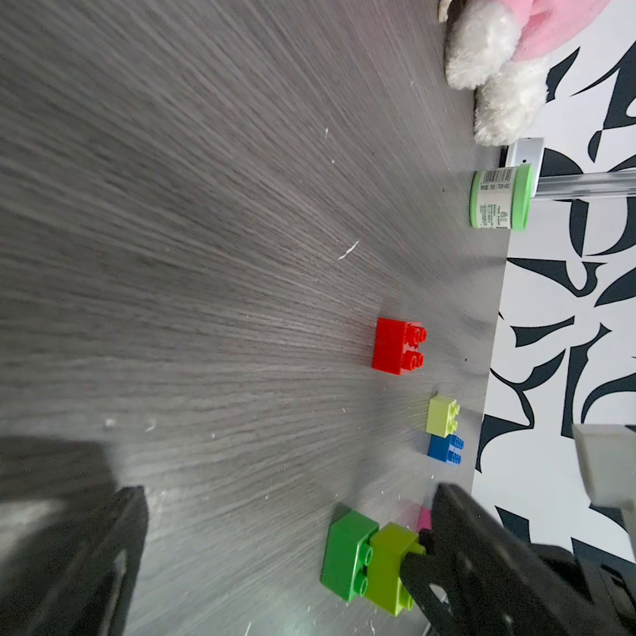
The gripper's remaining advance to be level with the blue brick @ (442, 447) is 8 inches.
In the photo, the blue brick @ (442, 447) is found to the right of the gripper.
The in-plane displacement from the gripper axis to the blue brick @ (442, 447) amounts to 7 inches right and 8 inches down.
